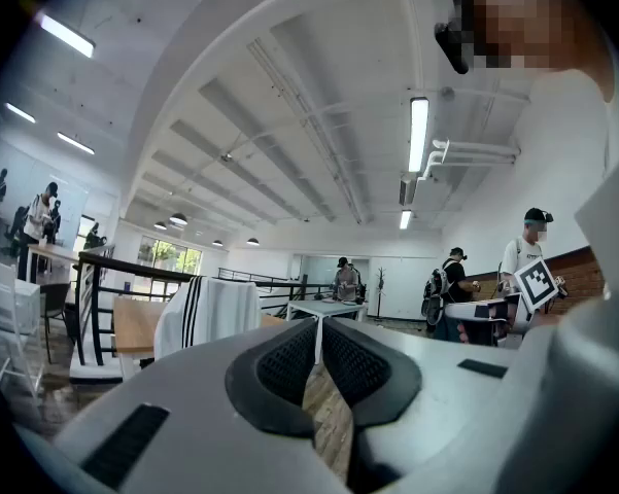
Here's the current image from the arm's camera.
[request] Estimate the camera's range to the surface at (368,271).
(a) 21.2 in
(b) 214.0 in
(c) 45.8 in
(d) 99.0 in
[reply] b
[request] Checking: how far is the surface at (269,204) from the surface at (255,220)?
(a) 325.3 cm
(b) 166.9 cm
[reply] b
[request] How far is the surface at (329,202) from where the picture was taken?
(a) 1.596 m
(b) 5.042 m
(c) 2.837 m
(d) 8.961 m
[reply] b
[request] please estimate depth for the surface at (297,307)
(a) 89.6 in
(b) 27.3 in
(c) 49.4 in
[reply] a
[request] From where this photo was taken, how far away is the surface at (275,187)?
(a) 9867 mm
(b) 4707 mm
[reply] b
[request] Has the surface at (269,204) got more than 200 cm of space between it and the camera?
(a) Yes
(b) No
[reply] a
